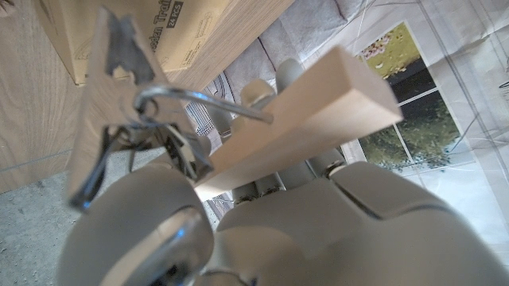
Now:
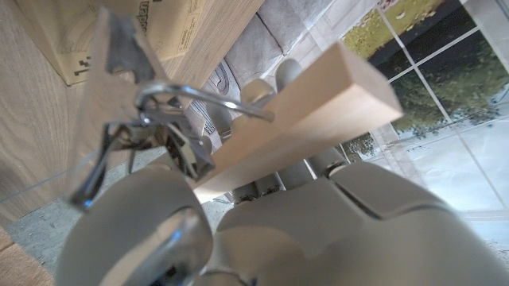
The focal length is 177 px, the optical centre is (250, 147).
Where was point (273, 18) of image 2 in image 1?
[272, 45]
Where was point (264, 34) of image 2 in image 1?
[263, 57]
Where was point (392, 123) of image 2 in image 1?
[366, 156]
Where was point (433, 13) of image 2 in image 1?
[404, 69]
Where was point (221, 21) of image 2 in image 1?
[224, 40]
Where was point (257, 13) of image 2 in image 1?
[258, 37]
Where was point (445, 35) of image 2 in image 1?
[412, 89]
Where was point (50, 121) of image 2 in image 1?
[45, 107]
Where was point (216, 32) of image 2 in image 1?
[219, 49]
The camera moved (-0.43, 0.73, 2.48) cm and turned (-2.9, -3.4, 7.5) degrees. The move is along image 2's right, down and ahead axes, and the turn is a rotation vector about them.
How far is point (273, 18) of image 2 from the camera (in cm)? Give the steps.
Match in image 1: (272, 45)
Lens distortion: small, but non-square pixels can throw off triangulation
Depth ≈ 43.4 cm
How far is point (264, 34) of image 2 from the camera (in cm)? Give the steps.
Match in image 1: (263, 57)
Lens distortion: small, but non-square pixels can throw off triangulation
Depth ≈ 46.2 cm
